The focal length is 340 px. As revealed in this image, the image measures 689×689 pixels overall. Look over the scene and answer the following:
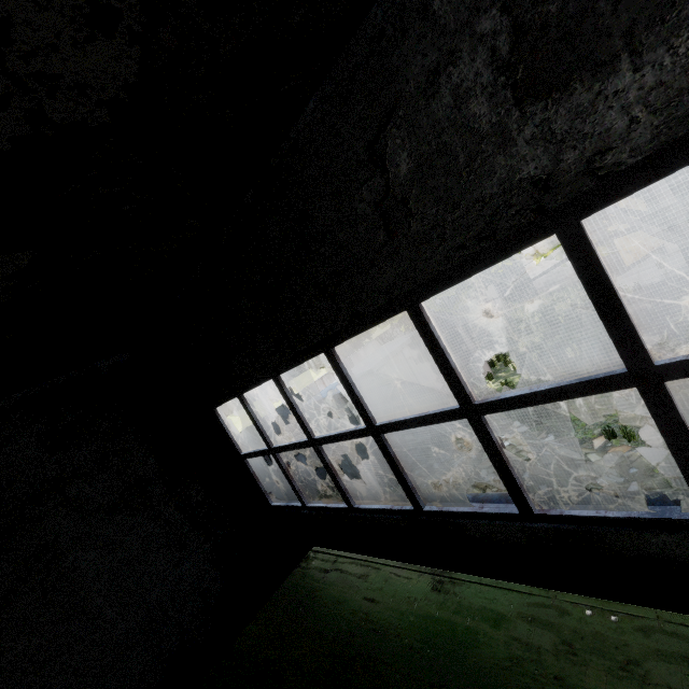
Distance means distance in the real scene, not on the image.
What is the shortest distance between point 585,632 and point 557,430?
8402mm

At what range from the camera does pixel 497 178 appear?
90.8 inches

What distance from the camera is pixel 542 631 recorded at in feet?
6.61

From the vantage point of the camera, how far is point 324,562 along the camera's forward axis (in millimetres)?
3730

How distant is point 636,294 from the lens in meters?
15.0

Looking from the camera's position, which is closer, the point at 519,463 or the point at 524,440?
the point at 519,463

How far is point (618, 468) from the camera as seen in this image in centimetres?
685

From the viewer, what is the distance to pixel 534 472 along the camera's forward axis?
7086 mm

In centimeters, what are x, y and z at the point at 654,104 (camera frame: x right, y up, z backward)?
(158, 123, -176)

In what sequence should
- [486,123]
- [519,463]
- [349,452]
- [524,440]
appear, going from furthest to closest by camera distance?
1. [349,452]
2. [524,440]
3. [519,463]
4. [486,123]

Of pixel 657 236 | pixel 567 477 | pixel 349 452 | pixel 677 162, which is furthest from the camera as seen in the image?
pixel 349 452

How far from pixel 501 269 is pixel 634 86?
6376 mm

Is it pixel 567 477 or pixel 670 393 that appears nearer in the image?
pixel 670 393

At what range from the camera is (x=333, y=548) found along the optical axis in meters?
5.94

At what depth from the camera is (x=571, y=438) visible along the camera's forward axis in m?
8.48

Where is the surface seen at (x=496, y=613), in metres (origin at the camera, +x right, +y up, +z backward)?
(1.00, -1.76, -2.25)

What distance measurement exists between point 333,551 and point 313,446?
1.54 metres

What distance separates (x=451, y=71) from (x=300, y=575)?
4.68 meters

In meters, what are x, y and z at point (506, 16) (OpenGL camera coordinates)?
(0.93, 1.87, -1.97)

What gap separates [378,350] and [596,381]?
12.4m

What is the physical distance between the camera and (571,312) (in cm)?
1741

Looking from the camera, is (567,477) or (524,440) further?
(524,440)

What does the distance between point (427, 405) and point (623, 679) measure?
11.5m
